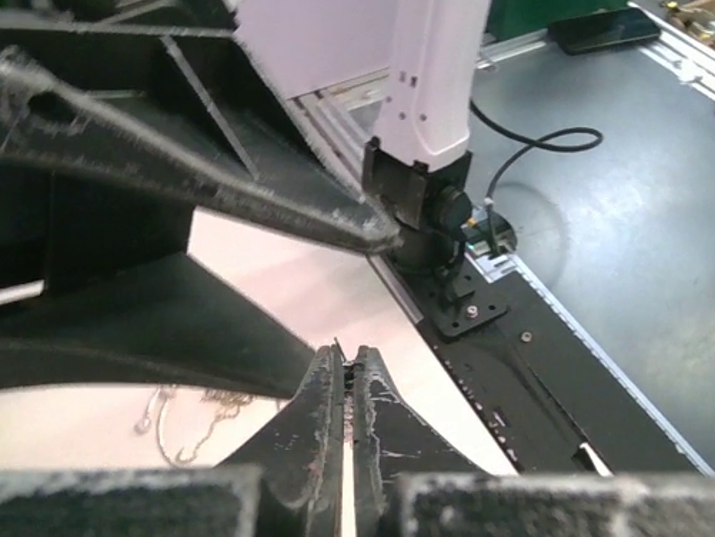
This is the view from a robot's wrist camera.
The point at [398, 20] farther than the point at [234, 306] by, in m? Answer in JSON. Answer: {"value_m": 0.235}
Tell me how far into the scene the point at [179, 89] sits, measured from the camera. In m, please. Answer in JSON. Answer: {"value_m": 0.160}
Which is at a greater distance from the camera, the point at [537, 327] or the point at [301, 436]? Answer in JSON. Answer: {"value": "point at [537, 327]"}
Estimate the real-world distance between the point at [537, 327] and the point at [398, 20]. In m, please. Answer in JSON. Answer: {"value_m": 0.293}
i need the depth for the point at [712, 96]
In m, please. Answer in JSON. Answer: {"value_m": 0.779}
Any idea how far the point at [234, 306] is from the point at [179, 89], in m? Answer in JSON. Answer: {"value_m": 0.070}
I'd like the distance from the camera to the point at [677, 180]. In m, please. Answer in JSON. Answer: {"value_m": 0.681}
